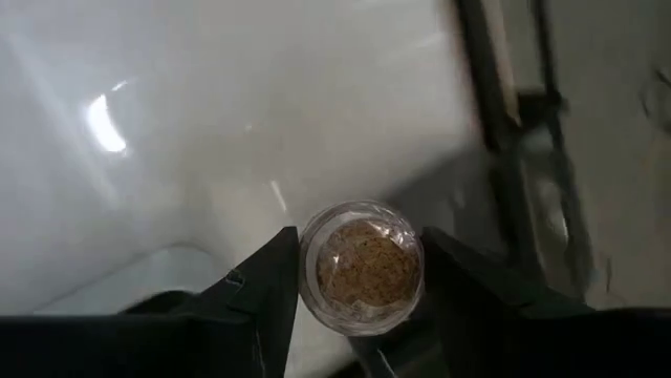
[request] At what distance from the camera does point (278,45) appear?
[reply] 0.236m.
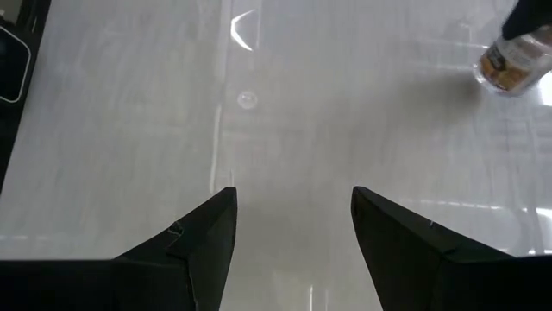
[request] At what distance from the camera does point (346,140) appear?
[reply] 0.209m.
